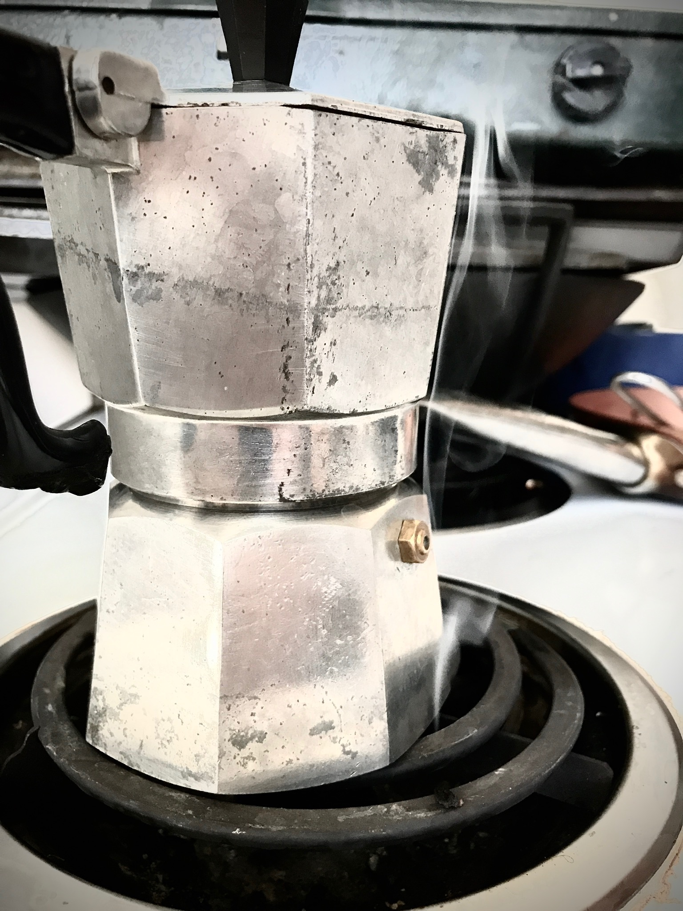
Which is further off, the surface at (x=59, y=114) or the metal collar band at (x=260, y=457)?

The metal collar band at (x=260, y=457).

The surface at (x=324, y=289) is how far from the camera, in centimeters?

19.8cm.

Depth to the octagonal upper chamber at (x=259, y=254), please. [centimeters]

19.2cm.

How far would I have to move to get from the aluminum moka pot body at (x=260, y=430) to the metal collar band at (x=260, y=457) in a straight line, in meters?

0.007m.

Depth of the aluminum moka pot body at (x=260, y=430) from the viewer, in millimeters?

211mm.

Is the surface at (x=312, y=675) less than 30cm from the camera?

Yes.

